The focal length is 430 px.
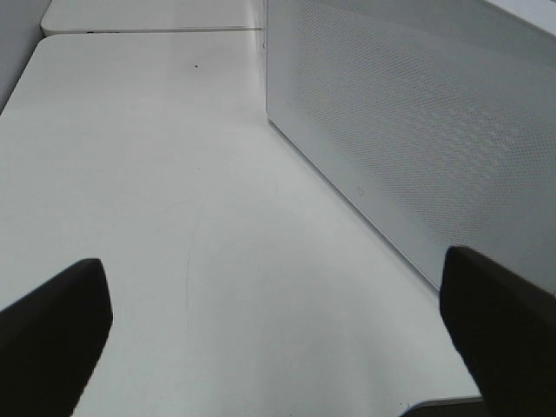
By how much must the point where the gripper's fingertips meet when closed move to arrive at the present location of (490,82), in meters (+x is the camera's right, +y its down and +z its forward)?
(0.131, -0.097, 0.144)

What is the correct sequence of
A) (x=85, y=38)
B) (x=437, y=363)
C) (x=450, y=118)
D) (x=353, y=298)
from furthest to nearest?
(x=85, y=38) > (x=353, y=298) > (x=437, y=363) > (x=450, y=118)

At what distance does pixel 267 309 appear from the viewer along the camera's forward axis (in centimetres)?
39.0

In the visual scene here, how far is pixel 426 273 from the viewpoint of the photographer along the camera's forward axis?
40.5cm

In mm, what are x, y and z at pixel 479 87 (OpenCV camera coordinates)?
(128, -64, 272)

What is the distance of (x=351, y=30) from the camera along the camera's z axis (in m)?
0.354

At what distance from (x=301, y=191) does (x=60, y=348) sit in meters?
0.396

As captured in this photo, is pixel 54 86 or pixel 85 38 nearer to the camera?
pixel 54 86

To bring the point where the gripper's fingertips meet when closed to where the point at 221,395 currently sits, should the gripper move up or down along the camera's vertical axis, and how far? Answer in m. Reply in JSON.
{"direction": "down", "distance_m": 0.131}

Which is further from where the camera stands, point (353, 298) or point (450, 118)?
point (353, 298)

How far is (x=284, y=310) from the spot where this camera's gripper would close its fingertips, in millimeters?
280

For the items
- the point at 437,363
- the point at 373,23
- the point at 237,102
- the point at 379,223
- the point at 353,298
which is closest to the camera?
the point at 373,23

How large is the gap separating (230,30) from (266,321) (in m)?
0.506

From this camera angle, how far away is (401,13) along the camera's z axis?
0.991 feet

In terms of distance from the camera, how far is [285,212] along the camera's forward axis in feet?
1.522

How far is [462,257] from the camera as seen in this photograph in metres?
0.110

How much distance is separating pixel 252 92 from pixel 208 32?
6.96 inches

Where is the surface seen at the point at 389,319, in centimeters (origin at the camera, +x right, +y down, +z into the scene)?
(10.1, 11.6, 38.6)

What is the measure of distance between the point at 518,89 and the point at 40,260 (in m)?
0.426

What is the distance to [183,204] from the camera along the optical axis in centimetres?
46.9

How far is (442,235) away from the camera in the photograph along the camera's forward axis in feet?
1.178

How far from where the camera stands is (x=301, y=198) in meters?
0.477

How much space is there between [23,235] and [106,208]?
3.25 inches

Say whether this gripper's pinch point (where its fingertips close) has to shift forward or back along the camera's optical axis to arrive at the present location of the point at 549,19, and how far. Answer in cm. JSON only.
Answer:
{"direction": "forward", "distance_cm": 10.9}

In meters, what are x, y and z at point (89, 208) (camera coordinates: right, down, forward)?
(-0.202, 0.020, 0.464)

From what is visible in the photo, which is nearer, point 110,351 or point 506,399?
point 506,399

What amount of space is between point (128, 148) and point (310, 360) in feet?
1.078
